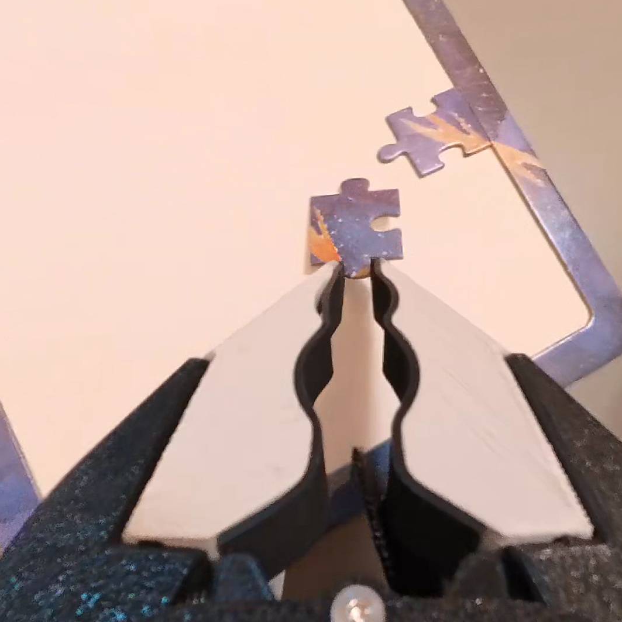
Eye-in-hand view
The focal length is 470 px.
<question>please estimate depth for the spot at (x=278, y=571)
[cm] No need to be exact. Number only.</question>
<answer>8</answer>
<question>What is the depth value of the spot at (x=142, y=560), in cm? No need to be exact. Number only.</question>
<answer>6</answer>
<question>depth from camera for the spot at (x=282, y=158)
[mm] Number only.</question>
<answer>173</answer>
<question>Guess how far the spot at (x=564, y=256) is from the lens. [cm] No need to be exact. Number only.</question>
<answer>17</answer>
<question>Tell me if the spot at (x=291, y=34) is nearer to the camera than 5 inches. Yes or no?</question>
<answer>No.</answer>
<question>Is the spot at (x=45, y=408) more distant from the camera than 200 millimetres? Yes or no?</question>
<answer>No.</answer>
